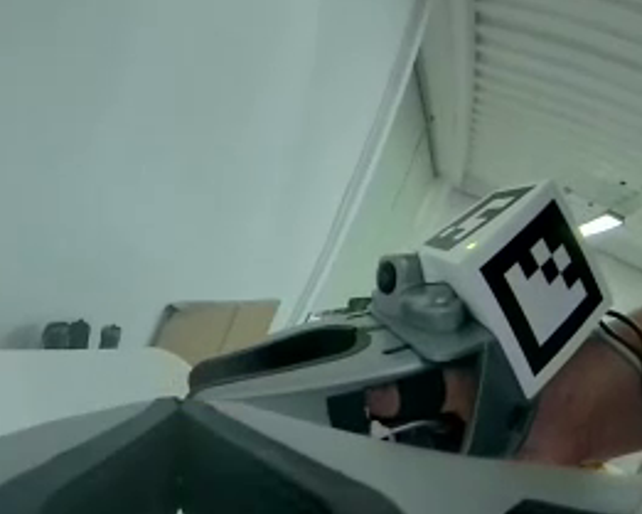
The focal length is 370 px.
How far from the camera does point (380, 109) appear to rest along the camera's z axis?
1.53 meters

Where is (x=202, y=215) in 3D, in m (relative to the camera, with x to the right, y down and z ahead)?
(-0.243, -0.087, 0.753)

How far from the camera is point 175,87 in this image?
1.765 feet

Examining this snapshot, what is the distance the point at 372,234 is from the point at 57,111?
108.03 inches

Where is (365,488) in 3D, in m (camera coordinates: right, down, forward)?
(0.010, 0.041, 0.066)

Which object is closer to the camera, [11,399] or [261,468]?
[261,468]

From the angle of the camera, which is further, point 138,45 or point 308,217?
point 308,217

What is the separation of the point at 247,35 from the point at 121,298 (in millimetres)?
574

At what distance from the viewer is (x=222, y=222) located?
32.78 inches

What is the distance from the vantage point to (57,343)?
476mm

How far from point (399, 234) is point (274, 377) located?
3.97 metres

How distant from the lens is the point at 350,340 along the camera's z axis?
0.21 metres

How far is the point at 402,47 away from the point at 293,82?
0.91 metres

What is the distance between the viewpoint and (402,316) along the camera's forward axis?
0.642ft

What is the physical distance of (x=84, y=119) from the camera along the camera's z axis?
1.352ft

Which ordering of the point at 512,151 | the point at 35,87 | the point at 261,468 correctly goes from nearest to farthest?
the point at 261,468
the point at 35,87
the point at 512,151

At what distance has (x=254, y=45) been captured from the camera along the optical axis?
0.67 metres

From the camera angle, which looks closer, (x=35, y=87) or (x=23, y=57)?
(x=23, y=57)

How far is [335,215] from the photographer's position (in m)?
1.54

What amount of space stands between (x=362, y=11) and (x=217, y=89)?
2.321 ft

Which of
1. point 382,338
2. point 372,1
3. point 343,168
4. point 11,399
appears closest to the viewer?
point 382,338

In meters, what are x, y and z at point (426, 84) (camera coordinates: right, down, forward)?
(0.853, -1.253, 2.766)

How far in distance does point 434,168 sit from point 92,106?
4457mm
